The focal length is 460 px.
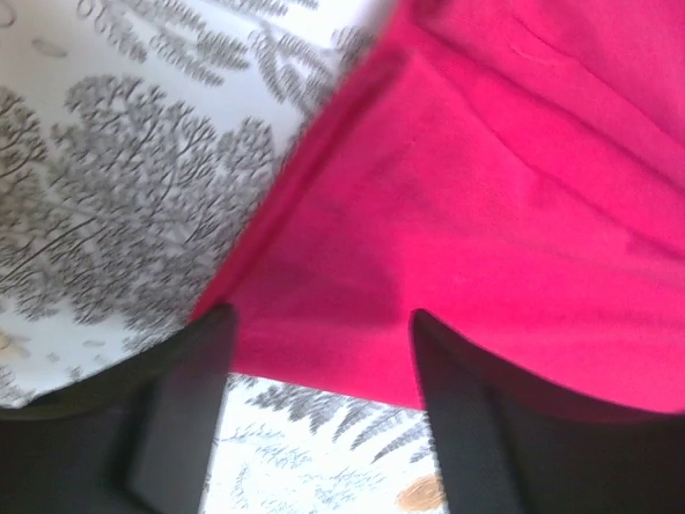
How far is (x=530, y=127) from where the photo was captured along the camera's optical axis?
13.7 cm

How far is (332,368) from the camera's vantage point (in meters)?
0.17

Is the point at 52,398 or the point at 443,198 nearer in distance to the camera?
the point at 52,398

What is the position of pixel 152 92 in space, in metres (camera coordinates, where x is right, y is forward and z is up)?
(-0.047, 0.109, 0.041)

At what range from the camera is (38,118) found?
0.348ft

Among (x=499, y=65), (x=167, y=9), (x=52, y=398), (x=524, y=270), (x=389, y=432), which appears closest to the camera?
(x=52, y=398)

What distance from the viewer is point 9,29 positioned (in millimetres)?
95

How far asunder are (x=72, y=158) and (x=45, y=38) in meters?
0.03

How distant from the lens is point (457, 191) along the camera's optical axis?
14.2cm

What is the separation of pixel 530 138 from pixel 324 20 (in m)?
0.07

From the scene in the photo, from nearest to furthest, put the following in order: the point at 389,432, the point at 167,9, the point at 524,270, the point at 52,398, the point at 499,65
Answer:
the point at 52,398 → the point at 167,9 → the point at 499,65 → the point at 524,270 → the point at 389,432

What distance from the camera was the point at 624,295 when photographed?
18.4 centimetres

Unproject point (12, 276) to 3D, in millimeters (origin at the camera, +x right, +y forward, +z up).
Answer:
(-96, 126, -6)

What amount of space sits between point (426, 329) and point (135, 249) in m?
0.09

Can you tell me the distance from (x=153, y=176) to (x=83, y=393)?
2.55 inches

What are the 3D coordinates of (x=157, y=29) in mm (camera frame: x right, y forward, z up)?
(-43, 102, 52)

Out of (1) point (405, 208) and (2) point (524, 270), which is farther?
(2) point (524, 270)

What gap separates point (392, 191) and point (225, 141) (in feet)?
0.17

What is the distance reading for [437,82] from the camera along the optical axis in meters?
0.12

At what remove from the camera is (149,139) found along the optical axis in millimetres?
115

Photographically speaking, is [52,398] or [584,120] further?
[584,120]

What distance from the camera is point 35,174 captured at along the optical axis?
11.3 cm

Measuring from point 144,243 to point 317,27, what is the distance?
0.252 feet
